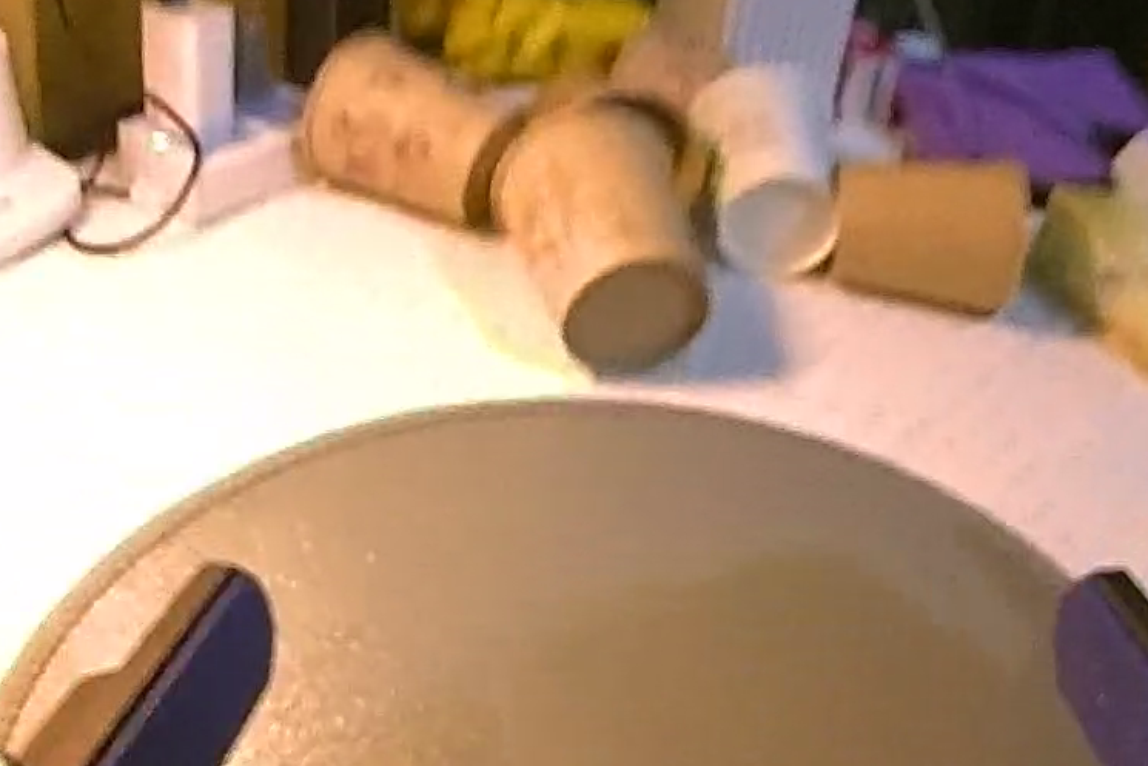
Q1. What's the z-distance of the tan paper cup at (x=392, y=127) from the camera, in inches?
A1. The tan paper cup at (x=392, y=127) sits about 14.9 inches away.

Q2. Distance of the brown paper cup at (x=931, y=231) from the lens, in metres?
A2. About 0.374 metres from the camera.

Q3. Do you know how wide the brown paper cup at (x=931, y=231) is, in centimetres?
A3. 7.8 centimetres wide.

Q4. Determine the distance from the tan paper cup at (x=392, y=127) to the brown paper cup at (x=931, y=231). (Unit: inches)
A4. 8.9 inches

